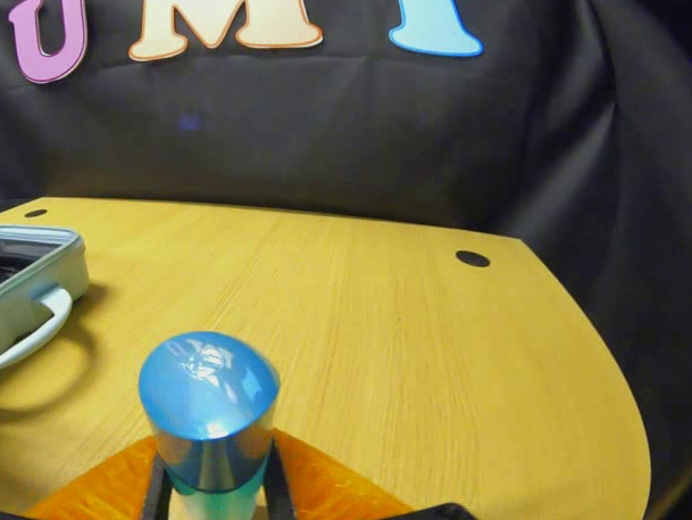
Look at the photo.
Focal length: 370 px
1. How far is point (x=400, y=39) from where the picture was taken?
approx. 23.2 inches
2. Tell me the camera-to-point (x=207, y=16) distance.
approx. 21.3 inches
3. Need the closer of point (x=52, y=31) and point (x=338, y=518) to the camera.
point (x=338, y=518)
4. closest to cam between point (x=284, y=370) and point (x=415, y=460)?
point (x=415, y=460)
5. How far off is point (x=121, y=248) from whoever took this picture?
approx. 18.7 inches
